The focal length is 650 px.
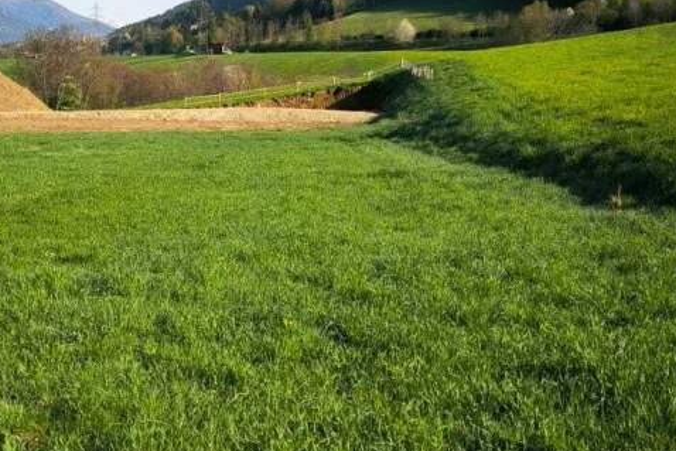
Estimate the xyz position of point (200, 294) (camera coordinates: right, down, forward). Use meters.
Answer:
(-1.61, 0.81, 7.54)

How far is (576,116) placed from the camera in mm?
23020

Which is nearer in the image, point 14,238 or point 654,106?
point 14,238

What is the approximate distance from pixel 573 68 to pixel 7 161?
3176 cm

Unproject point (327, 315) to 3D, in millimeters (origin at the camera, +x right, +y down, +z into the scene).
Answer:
(-132, 951, 7048)

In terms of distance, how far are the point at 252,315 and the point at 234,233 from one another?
12.6 feet

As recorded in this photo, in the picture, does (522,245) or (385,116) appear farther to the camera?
(385,116)

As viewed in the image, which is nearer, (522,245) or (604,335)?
(604,335)

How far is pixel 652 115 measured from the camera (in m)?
20.5

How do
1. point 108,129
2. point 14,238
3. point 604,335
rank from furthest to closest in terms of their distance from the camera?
point 108,129, point 14,238, point 604,335

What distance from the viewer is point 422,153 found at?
24.9m

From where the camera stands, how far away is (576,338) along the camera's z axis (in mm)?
6610

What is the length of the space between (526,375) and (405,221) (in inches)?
251

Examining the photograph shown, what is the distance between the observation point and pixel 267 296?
7607 millimetres

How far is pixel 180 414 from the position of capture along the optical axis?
4829 millimetres

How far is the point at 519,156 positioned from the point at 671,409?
51.2 feet

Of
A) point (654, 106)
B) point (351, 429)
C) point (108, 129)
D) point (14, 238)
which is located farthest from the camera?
point (108, 129)

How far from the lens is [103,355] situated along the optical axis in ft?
19.1

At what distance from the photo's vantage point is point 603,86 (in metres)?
29.1

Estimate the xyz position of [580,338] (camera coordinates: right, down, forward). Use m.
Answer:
(2.23, 1.04, 6.59)

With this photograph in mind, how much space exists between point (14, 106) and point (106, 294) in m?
53.2

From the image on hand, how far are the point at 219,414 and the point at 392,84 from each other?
189 feet

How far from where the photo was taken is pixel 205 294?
7.51 metres
